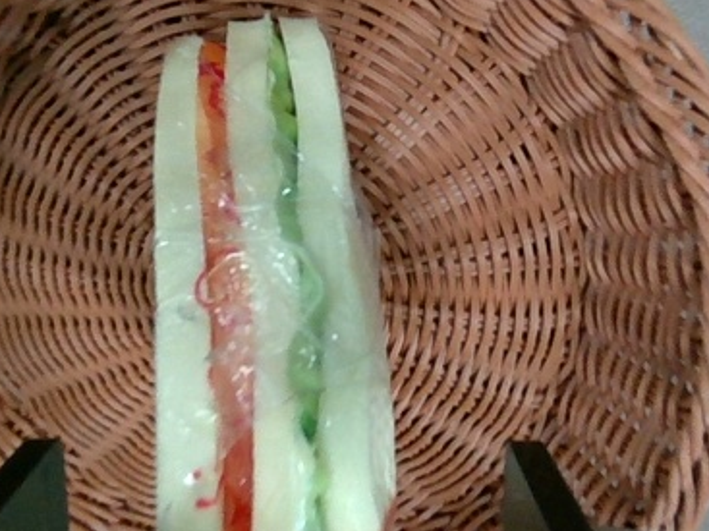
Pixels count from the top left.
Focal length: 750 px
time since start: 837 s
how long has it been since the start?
it's been 837 seconds since the start.
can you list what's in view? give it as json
["sandwich", "basket", "gripper fingers"]
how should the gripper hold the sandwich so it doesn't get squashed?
gently, with a light grip
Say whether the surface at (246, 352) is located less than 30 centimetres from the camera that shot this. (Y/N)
Y.
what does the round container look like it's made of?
it looks like it's woven from wicker or a similar material.
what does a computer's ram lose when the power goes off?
the data stored in it
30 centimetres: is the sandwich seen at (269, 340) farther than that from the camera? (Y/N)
N.
